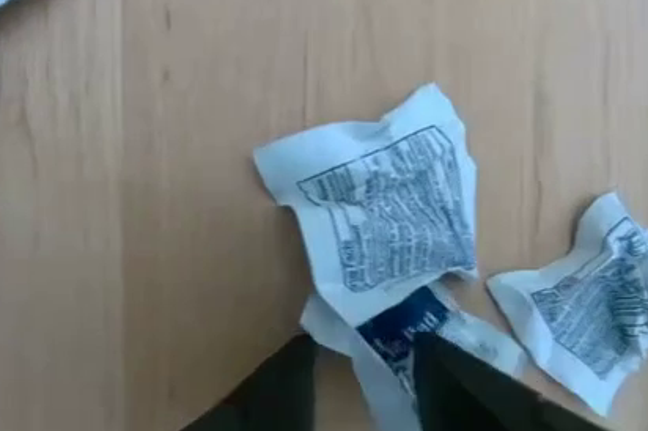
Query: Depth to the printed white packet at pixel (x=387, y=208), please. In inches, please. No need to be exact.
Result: Relative to the camera, the printed white packet at pixel (x=387, y=208) sits at a depth of 4 inches.
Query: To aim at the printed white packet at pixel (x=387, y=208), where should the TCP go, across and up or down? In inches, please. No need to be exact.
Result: Pointing the fingers straight at the printed white packet at pixel (x=387, y=208) calls for a shift of 0 inches right and 1 inch up.
